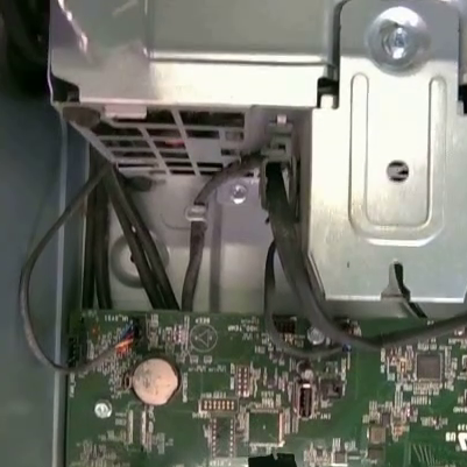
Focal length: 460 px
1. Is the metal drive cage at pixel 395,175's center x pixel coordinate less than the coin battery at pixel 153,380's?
no
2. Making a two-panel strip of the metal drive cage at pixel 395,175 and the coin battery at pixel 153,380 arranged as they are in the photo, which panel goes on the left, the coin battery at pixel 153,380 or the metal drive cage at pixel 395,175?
the coin battery
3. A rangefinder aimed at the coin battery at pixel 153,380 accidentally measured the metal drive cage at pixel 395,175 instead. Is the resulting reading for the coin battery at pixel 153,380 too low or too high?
too low
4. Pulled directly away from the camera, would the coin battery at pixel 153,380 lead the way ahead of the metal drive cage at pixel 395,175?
yes
